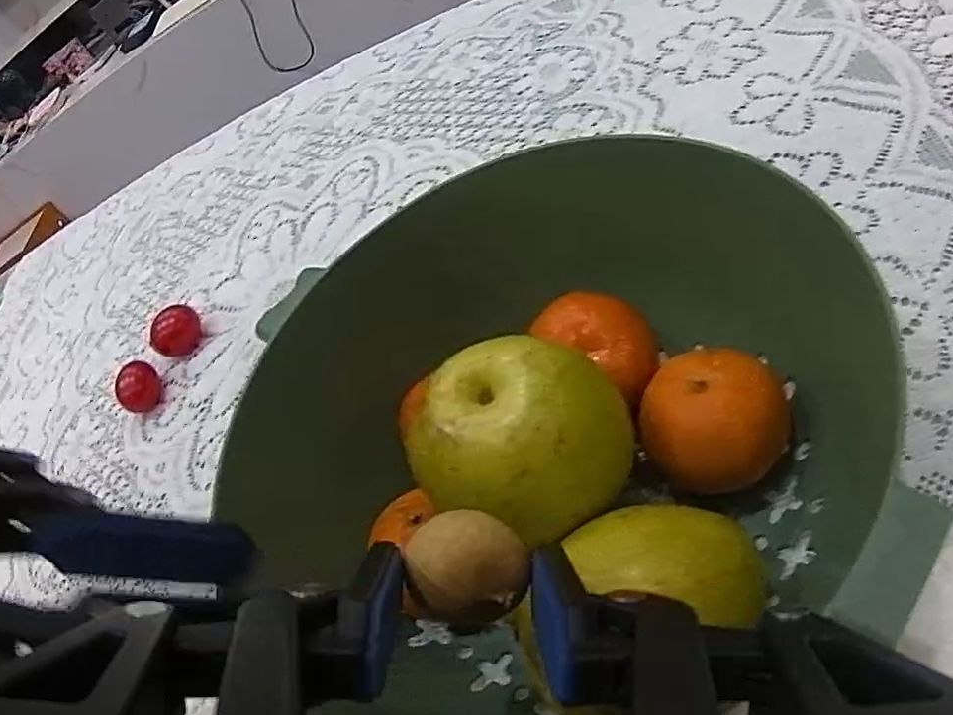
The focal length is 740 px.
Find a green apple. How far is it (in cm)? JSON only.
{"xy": [521, 431], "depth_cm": 18.9}
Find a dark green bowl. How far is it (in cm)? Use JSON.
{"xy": [729, 253], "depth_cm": 22.3}
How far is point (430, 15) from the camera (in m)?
1.521
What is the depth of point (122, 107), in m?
1.654
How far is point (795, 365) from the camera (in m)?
0.217
